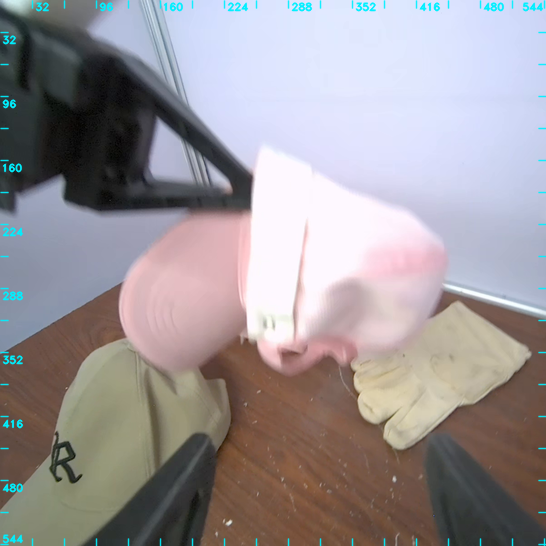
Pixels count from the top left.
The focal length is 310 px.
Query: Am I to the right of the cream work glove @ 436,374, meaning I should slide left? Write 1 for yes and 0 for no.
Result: 0
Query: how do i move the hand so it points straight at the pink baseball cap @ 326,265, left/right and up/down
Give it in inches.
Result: Right: 0.4 in and up: 0.7 in.
